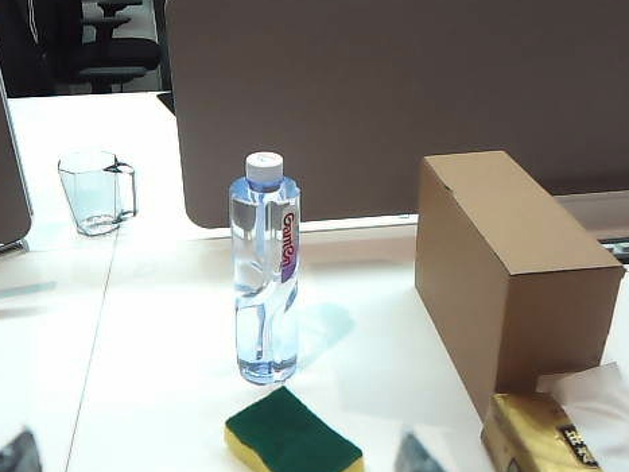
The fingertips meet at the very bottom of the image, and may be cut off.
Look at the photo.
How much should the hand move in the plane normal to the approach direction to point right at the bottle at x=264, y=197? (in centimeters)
left 0.3 centimeters / down 16.4 centimeters
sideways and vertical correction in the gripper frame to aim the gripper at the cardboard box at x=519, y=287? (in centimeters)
right 19.6 centimeters / down 20.4 centimeters
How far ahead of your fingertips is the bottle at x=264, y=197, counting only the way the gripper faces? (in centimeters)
39.5 centimeters
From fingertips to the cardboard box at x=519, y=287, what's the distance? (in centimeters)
43.0 centimeters
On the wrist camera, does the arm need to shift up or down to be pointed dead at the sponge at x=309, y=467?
down
